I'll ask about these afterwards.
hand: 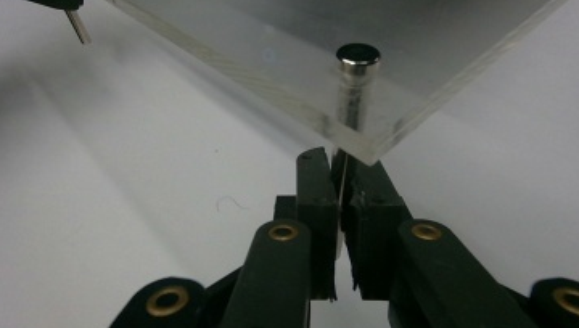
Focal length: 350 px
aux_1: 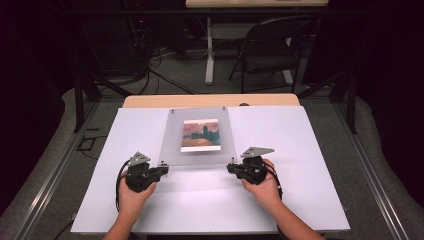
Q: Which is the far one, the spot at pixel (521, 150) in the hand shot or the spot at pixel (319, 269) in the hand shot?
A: The spot at pixel (521, 150) in the hand shot.
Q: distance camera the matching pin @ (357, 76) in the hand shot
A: 65 mm.
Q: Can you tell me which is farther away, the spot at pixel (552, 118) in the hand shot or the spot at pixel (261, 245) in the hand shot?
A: The spot at pixel (552, 118) in the hand shot.
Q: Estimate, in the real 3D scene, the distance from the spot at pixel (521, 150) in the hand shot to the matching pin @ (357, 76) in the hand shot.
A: 110 mm.
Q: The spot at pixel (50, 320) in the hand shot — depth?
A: 147 mm.
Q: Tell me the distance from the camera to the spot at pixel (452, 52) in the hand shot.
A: 139 mm.
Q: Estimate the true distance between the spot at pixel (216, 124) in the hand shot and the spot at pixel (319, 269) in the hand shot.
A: 133 mm.
